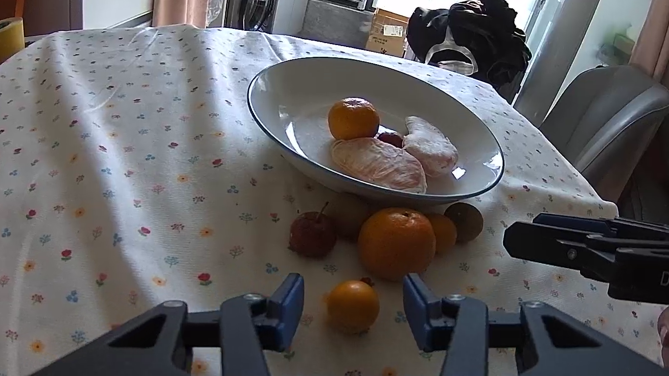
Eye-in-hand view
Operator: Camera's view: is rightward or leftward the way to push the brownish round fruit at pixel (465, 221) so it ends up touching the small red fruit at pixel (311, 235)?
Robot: leftward
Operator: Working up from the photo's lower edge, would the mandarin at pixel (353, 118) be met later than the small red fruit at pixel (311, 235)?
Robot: yes
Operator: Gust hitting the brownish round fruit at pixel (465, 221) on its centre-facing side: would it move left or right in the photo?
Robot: right
